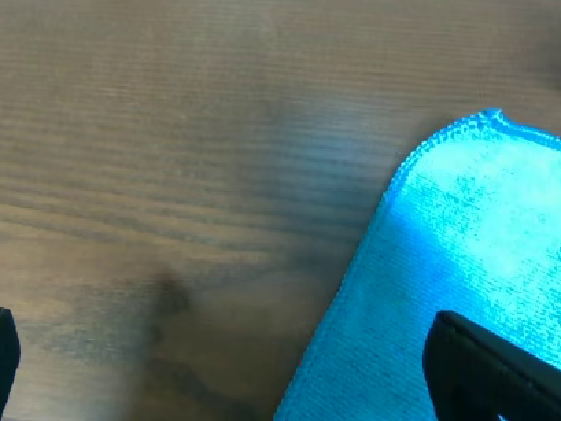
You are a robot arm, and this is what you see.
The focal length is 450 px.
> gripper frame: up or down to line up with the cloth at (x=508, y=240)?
The gripper should go down.
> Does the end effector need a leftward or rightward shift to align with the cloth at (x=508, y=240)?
Right for the cloth at (x=508, y=240).
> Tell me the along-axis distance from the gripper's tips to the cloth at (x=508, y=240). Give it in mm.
About 80 mm along the axis.
